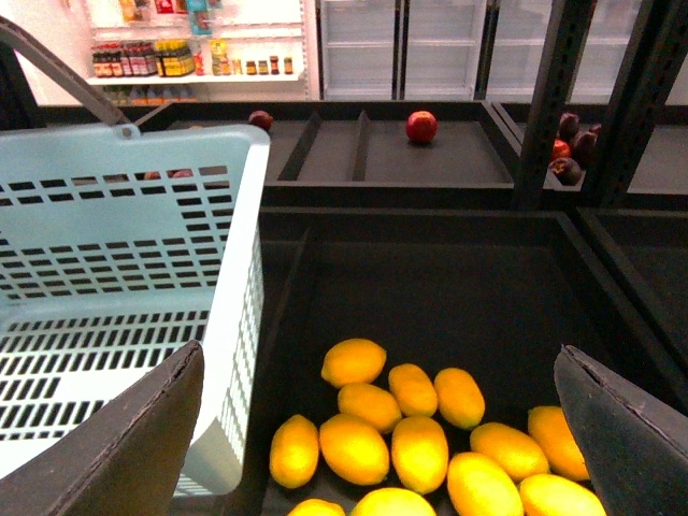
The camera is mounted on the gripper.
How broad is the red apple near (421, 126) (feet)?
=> 0.3 feet
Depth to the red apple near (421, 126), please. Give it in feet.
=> 4.5 feet
